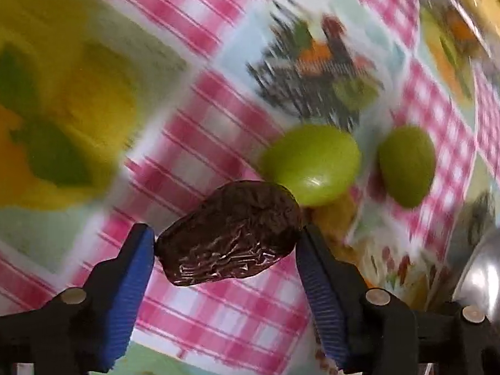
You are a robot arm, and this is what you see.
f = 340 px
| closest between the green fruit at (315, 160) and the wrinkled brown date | The wrinkled brown date. |
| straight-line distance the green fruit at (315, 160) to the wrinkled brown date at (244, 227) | 5 cm. |
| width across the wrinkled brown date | 3 cm. |
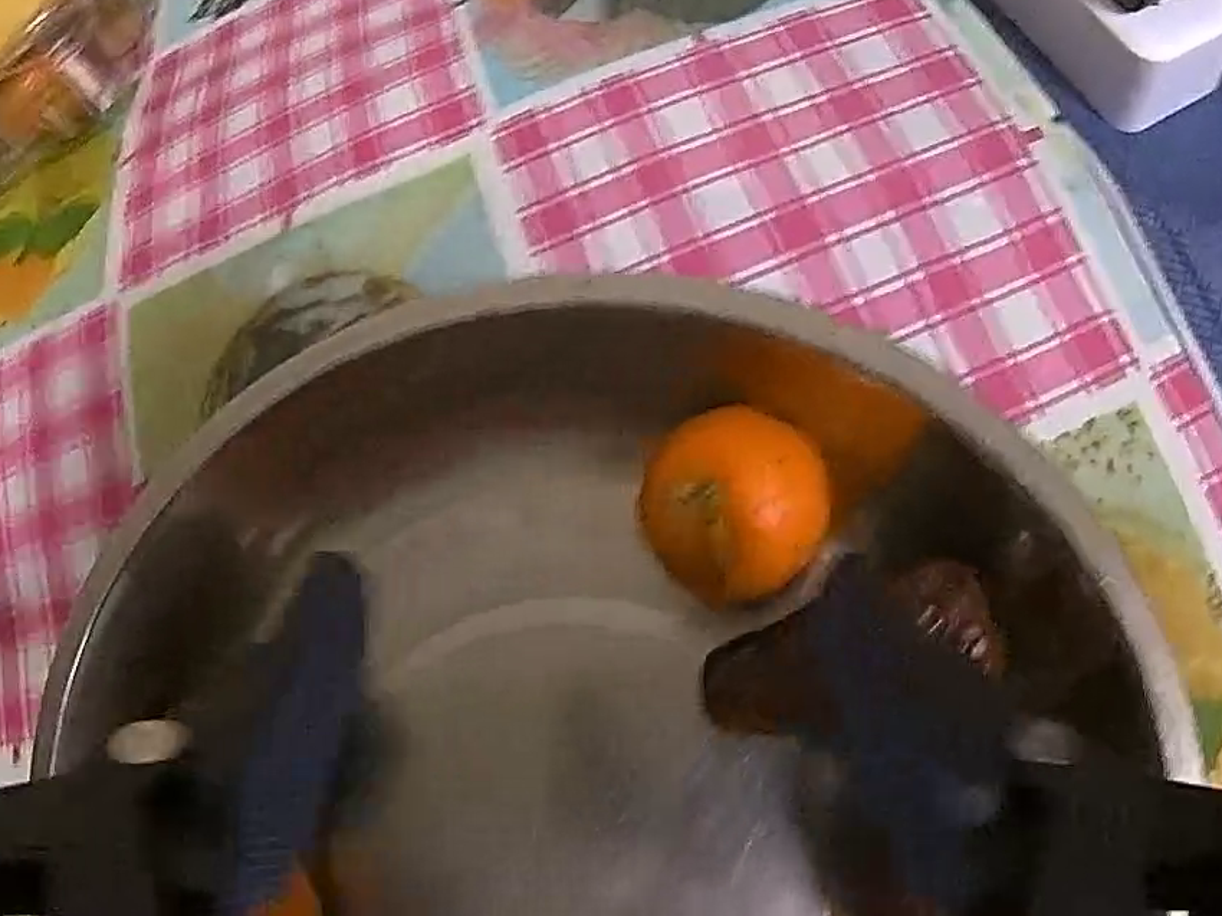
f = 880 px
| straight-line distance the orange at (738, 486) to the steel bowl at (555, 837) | 8 cm. |
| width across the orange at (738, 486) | 4 cm. |
